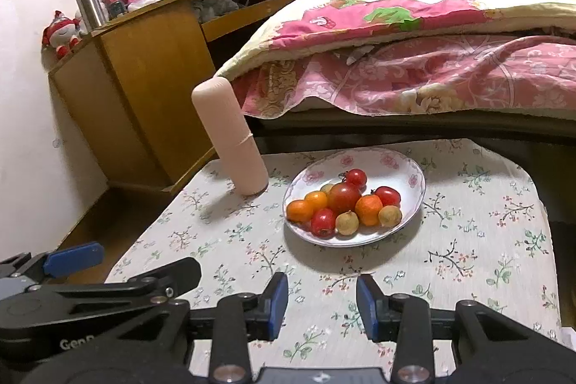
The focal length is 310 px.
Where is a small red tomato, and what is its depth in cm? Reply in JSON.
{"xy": [388, 195], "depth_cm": 37.0}
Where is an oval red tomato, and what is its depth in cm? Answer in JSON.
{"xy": [342, 198], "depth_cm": 37.6}
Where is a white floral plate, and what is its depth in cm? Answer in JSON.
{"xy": [386, 167], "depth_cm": 43.0}
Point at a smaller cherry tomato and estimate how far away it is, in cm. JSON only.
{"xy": [356, 177], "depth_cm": 41.4}
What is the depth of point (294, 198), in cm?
42.2
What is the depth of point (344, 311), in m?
0.309
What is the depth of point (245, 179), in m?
0.469
